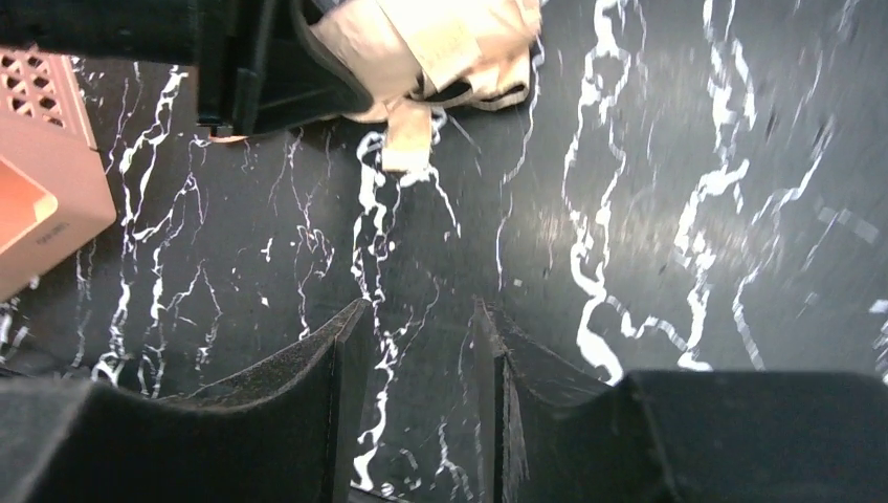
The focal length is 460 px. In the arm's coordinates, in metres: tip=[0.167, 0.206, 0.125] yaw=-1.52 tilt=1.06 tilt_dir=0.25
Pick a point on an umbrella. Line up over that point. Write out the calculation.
Umbrella: pixel (419, 42)
Spot straight below the gripper: (496, 315)
Error right in the image ≈ -0.023 m
Error up in the image ≈ 0.136 m
Image right, in the arm's axes = (cos(yaw), sin(yaw)) = (cos(-1.52), sin(-1.52)) = (0.051, -0.999)
Image up, in the arm's axes = (-sin(yaw), cos(yaw)) = (0.999, 0.051)
Move = error right × image right + error up × image up = -0.023 × (0.051, -0.999) + 0.136 × (0.999, 0.051) = (0.135, 0.030) m
Target = tip + move = (0.167, 0.206) + (0.135, 0.030) = (0.302, 0.236) m
Length of the move = √(0.135² + 0.030²) = 0.138 m
Lined up before the move (within 0.02 m)? 0.138 ≥ 0.02, so no
